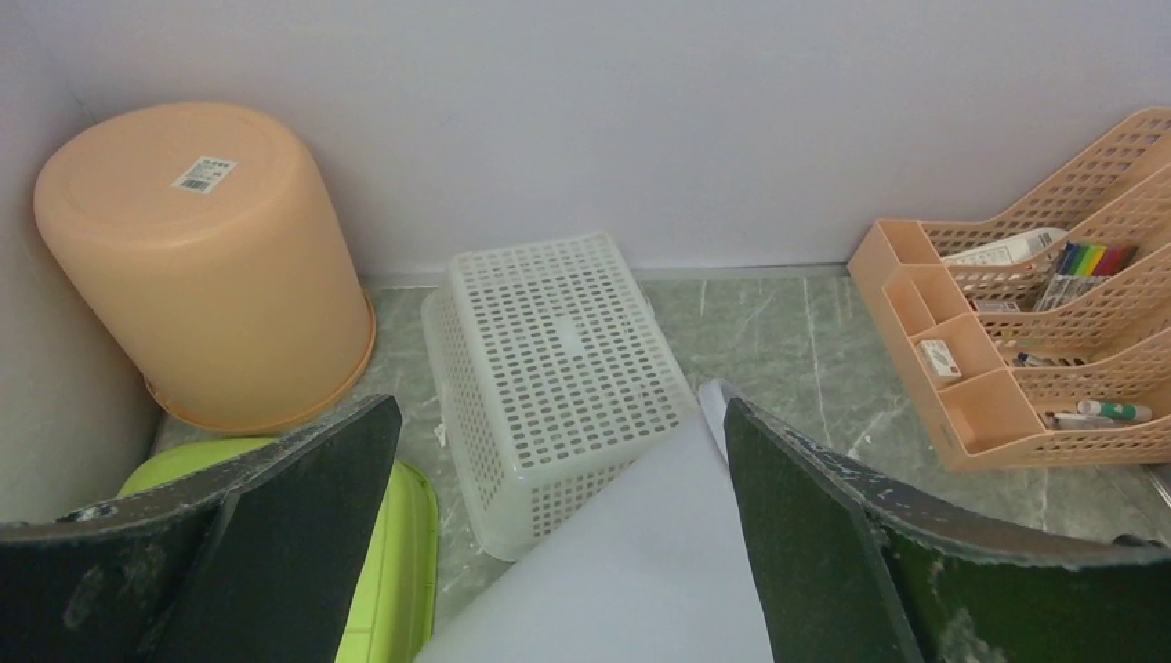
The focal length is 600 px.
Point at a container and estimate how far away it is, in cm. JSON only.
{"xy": [188, 220], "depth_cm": 45.2}
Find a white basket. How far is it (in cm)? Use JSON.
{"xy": [558, 376], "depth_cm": 57.7}
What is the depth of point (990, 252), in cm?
81.7
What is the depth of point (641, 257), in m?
0.804
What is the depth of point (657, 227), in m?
0.765
